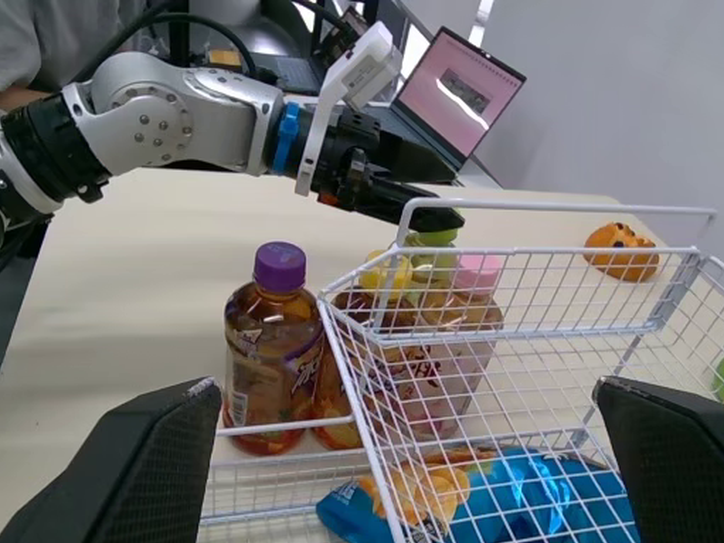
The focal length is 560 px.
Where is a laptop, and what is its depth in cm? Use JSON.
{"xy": [458, 91], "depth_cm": 107.7}
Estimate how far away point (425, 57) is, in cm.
114.3
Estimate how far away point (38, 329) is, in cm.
43.0
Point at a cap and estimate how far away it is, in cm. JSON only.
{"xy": [278, 272], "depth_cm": 30.0}
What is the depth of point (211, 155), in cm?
35.8
